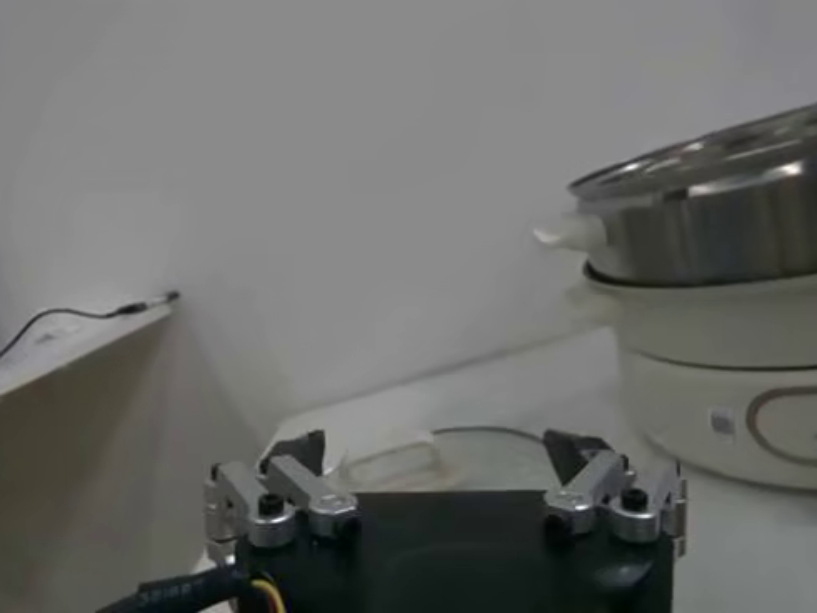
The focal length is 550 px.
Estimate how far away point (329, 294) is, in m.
0.758
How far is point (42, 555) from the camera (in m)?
0.867
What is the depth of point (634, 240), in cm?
35.9
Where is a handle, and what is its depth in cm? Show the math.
Pixel: (574, 232)
Edges: (534, 233), (606, 233)
Span in pixels = 606 - 534 = 72 px
Actual span ≈ 5.4 cm
Distance = focal length × actual span / span in pixels = 550 × 5.4 / 72 = 41.2 cm
